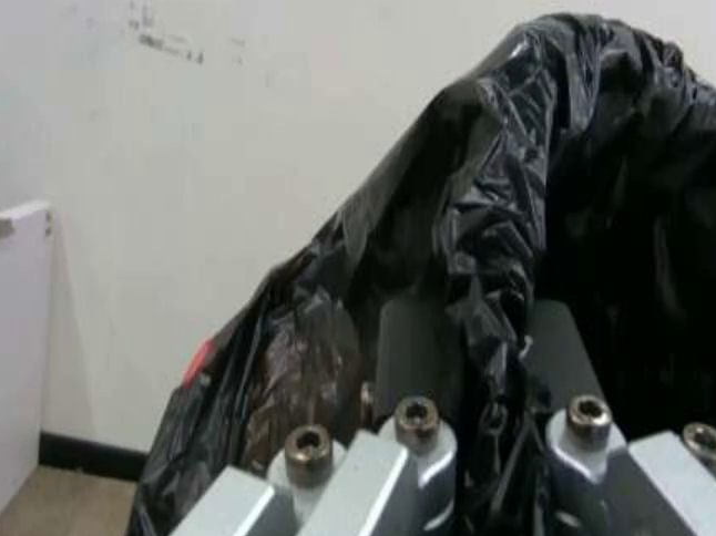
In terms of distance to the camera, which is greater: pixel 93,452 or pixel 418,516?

Pixel 93,452.

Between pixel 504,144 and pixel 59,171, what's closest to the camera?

Pixel 504,144.

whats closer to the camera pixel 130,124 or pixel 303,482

Pixel 303,482.

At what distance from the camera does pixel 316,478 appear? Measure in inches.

3.6 inches.

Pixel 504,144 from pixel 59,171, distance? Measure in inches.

42.8 inches.

